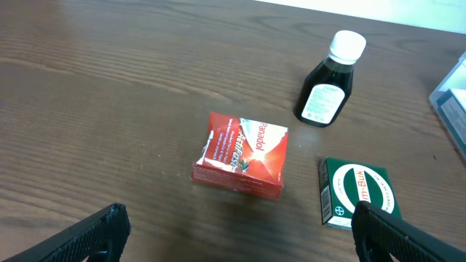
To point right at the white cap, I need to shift 0.110 metres right and 0.049 metres up.
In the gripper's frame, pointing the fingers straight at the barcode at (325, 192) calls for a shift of 0.087 metres right and 0.078 metres down.
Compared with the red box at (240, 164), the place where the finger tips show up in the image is lower.
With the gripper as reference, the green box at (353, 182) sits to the right.
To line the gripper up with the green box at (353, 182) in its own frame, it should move 0.112 metres right and 0.068 metres down.
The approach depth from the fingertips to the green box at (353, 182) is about 0.107 metres.
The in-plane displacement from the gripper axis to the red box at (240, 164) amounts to 0.006 metres right and 0.050 metres down.
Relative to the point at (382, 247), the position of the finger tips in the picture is higher.
